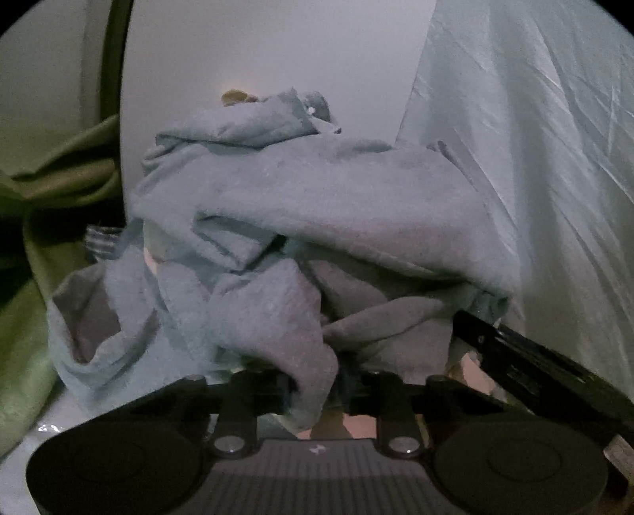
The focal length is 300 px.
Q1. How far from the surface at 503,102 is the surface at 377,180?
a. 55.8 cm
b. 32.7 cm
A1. b. 32.7 cm

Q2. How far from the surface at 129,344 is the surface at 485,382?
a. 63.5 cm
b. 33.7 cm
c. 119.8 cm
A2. b. 33.7 cm

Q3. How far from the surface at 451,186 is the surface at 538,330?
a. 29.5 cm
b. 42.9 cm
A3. a. 29.5 cm

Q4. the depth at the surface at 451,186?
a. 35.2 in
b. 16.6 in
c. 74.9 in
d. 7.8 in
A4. d. 7.8 in

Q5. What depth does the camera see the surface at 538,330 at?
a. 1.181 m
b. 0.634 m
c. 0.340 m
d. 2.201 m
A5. c. 0.340 m

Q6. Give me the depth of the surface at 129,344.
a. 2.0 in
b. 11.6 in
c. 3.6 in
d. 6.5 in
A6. d. 6.5 in

